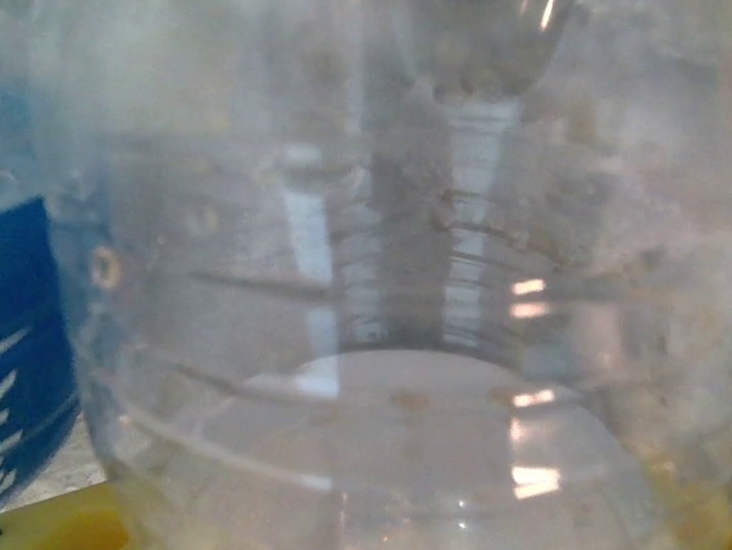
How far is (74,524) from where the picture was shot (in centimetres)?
7.0

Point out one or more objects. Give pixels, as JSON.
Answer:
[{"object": "clear bottle", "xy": [416, 357]}]

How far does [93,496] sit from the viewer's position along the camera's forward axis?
74 millimetres

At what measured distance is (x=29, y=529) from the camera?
0.07 m

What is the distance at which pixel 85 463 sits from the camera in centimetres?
11.4
